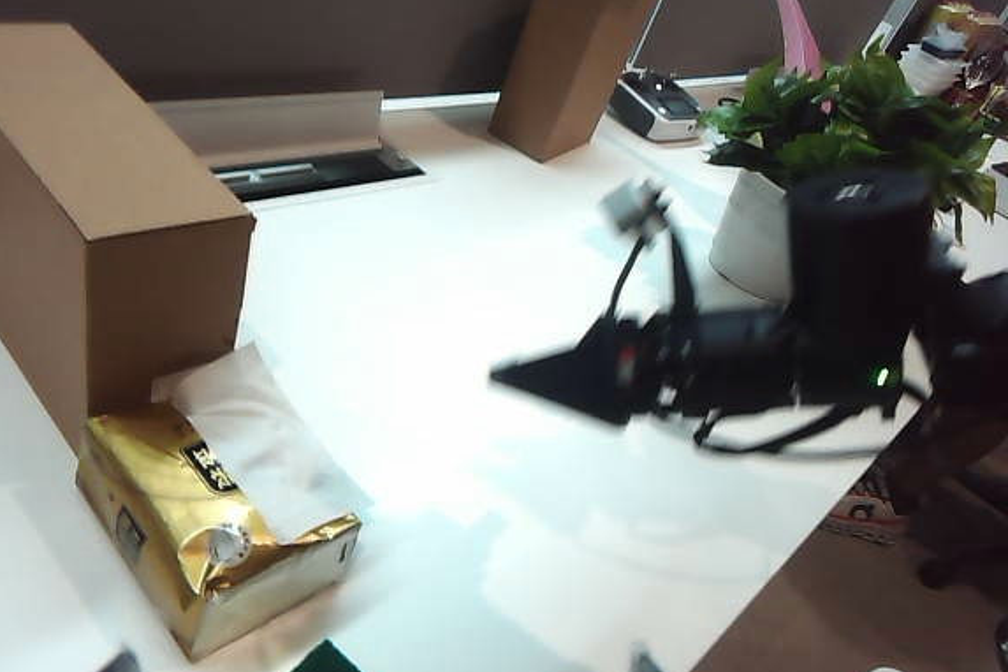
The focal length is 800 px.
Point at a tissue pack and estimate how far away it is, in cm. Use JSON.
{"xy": [196, 544], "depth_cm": 40.5}
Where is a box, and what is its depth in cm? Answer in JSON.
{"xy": [99, 247], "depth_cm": 38.4}
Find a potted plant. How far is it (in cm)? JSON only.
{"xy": [794, 127], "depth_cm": 87.2}
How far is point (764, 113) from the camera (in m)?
0.88
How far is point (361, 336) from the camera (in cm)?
67.0
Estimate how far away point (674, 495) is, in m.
0.65
